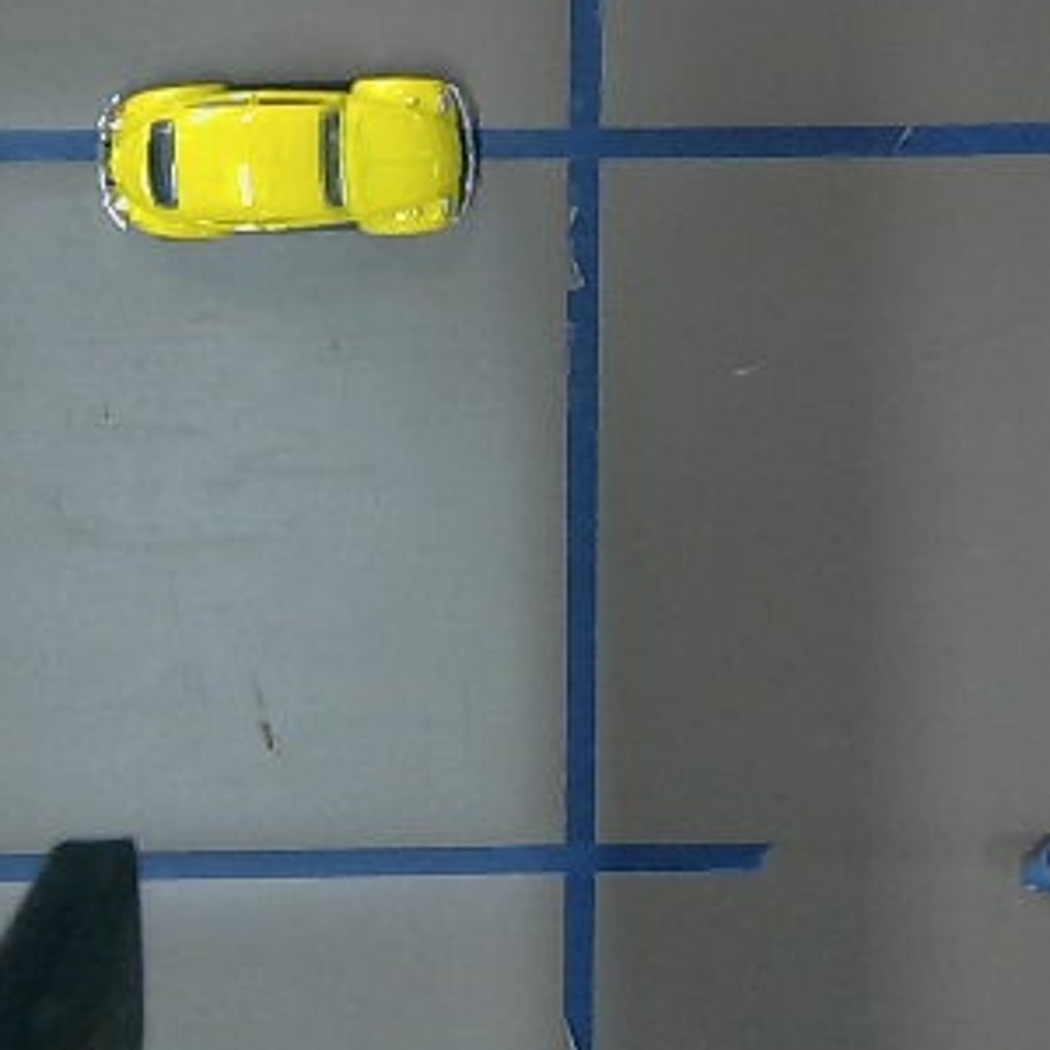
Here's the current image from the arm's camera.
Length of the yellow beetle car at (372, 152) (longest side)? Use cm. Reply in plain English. 11.3 centimetres or so.
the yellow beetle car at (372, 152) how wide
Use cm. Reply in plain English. Around 4.2 centimetres across.
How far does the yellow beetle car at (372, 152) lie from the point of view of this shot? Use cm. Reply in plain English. It's roughly 47.8 centimetres from the lens.
